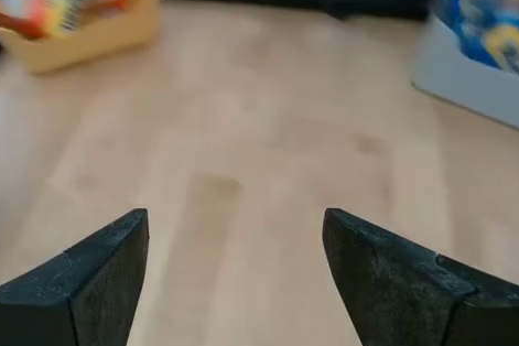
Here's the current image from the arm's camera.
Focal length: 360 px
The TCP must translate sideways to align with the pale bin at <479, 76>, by 25.0 cm to the right.
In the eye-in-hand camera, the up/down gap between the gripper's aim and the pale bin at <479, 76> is 2.2 cm up.
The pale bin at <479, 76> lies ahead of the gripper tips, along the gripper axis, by 25.2 cm.
